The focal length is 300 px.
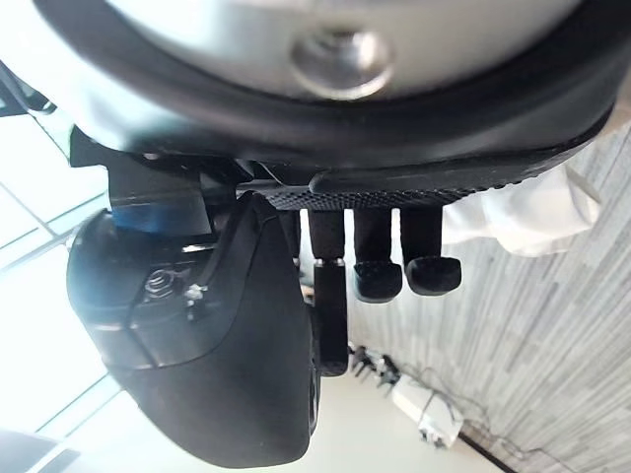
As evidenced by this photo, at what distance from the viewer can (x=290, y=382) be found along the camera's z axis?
0.218 feet

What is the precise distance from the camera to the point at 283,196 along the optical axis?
0.095 m

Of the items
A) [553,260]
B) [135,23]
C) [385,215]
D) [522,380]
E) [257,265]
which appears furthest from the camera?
[522,380]

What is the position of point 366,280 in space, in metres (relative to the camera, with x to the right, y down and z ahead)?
(0.019, 0.017, 0.129)

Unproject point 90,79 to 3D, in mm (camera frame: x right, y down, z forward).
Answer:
(-32, -23, 41)

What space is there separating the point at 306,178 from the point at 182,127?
0.032m

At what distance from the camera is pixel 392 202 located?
11.4cm

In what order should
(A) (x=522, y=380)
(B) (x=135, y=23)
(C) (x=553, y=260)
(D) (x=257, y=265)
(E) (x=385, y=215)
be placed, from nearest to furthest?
(B) (x=135, y=23), (D) (x=257, y=265), (E) (x=385, y=215), (C) (x=553, y=260), (A) (x=522, y=380)

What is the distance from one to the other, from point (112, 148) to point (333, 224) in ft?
0.291

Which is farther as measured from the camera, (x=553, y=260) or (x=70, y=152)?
(x=553, y=260)

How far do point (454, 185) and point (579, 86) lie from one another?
0.093ft

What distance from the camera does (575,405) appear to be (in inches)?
47.62

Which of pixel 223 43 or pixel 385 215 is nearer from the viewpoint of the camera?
pixel 223 43

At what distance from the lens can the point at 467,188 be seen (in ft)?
0.240

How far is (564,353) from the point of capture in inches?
42.41

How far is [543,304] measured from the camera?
101.3 centimetres

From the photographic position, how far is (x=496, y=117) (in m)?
0.048

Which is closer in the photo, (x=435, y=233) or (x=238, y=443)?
(x=238, y=443)

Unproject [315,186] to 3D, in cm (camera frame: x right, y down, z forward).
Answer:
(-0.1, -1.2, 6.9)

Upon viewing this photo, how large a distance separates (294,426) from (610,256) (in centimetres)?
100.0

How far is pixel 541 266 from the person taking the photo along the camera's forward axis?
0.917 metres

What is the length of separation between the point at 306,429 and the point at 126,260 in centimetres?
5.8

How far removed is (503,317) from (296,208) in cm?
137.0
